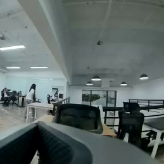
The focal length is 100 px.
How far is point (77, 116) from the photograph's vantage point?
2.160 ft

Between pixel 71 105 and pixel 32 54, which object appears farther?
pixel 32 54

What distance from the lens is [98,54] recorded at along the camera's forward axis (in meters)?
5.40

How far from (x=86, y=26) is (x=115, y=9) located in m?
1.06

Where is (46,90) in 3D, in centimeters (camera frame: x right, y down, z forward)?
(-231.4, 59.3, 615.2)

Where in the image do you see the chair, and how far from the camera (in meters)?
(78, 118), 0.658 meters

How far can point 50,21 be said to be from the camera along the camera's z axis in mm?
1186

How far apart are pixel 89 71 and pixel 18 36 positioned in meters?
5.55

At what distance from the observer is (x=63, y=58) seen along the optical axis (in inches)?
104.61

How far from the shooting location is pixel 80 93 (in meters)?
7.35

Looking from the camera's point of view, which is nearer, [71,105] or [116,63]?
[71,105]

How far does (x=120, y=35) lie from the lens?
3.77 meters

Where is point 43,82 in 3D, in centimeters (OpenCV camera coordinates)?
(-255.7, 3.1, 614.1)

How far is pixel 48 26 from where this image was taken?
1183 millimetres

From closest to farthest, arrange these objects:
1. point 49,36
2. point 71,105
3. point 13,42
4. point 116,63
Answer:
point 71,105 → point 49,36 → point 13,42 → point 116,63

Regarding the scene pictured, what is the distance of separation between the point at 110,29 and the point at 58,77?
4389mm

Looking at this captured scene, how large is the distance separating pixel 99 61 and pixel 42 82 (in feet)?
12.97

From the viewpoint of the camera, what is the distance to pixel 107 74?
25.443ft
